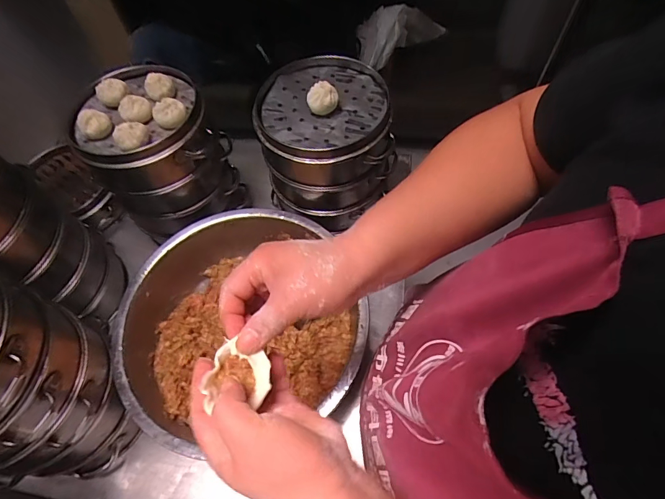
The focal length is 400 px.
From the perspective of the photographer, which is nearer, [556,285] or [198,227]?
[556,285]

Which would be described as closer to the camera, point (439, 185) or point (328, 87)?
point (439, 185)

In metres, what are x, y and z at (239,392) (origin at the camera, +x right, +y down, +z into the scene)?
(-0.062, 0.096, 0.267)

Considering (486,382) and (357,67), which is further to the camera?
(357,67)

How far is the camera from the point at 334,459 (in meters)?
0.255

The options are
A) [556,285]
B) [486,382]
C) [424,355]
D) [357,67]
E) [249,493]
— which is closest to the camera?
[486,382]

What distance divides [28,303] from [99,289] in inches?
9.49

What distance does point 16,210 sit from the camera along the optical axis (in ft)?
1.675

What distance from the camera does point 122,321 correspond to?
550mm

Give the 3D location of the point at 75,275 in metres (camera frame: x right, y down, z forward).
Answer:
(-0.393, 0.040, 0.606)

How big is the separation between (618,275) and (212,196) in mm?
612

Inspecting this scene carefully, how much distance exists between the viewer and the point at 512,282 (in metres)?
0.257

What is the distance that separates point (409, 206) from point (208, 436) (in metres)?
0.232

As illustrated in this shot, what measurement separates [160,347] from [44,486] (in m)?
0.242

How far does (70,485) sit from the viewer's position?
0.571m

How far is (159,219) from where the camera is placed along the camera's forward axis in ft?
2.165

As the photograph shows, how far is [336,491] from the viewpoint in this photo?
0.238 meters

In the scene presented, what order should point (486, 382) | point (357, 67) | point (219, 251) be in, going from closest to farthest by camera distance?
1. point (486, 382)
2. point (357, 67)
3. point (219, 251)

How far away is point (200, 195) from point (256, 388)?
1.494 feet

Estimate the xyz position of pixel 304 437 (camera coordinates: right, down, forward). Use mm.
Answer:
(-18, 119, 252)

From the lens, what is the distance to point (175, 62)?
6.261 feet

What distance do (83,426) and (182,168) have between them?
0.357 m

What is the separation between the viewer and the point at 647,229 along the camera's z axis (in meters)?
0.186
